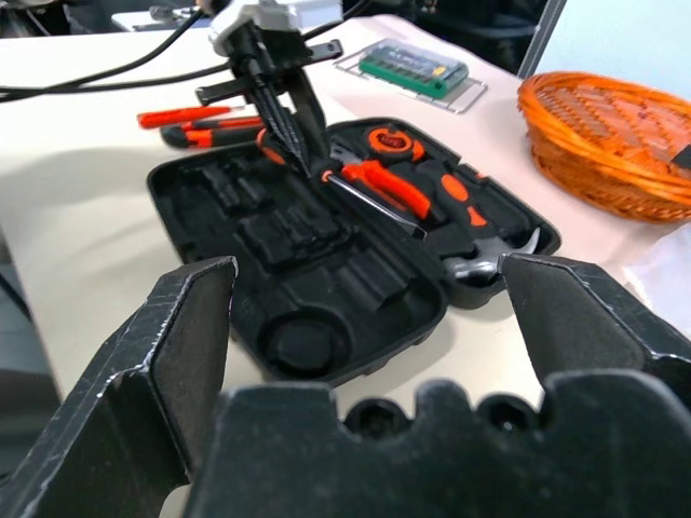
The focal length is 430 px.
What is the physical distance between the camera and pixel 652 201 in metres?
0.388

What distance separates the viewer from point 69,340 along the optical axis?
10.25 inches

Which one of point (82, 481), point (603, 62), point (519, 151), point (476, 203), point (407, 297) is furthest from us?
point (603, 62)

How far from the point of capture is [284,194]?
36.6cm

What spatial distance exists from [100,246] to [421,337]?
243mm

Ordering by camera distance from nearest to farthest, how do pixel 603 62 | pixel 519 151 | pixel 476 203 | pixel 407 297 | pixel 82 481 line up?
1. pixel 82 481
2. pixel 407 297
3. pixel 476 203
4. pixel 519 151
5. pixel 603 62

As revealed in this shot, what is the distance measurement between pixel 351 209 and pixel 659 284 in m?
0.280

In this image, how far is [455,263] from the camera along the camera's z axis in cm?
32.5

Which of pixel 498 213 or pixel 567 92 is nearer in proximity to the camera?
pixel 498 213

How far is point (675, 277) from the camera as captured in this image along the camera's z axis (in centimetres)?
38.1

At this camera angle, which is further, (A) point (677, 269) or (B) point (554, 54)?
(B) point (554, 54)

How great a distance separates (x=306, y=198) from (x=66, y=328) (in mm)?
197

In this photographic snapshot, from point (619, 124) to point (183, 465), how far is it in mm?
627

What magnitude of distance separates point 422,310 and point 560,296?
0.732 feet

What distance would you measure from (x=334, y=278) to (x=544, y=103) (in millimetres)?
419

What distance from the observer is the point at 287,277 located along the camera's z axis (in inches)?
11.85

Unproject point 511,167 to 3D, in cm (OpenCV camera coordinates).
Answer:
(20.1, -10.5, 49.7)

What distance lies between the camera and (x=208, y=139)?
43.3 centimetres

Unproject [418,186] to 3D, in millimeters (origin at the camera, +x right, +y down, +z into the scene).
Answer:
(72, -65, 388)

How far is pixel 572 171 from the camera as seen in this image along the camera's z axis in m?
0.424

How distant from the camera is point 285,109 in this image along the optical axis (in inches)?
12.44

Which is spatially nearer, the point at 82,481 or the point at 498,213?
the point at 82,481

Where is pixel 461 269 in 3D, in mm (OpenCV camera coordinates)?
(92, 9, 321)
